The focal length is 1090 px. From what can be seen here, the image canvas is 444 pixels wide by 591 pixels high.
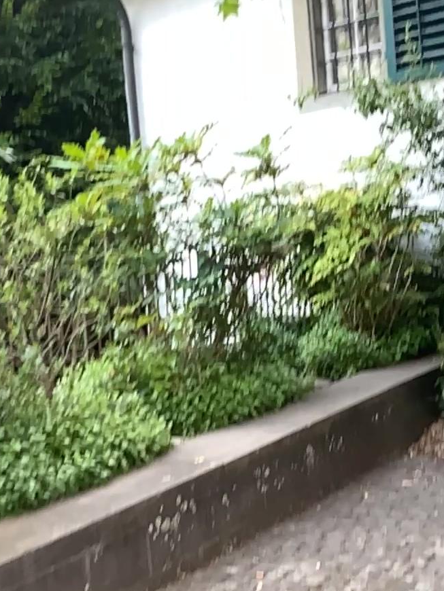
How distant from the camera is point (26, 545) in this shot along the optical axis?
12.8 ft

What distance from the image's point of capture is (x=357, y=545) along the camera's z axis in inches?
192

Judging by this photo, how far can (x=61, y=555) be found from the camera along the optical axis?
400cm

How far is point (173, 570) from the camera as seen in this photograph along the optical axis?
183 inches
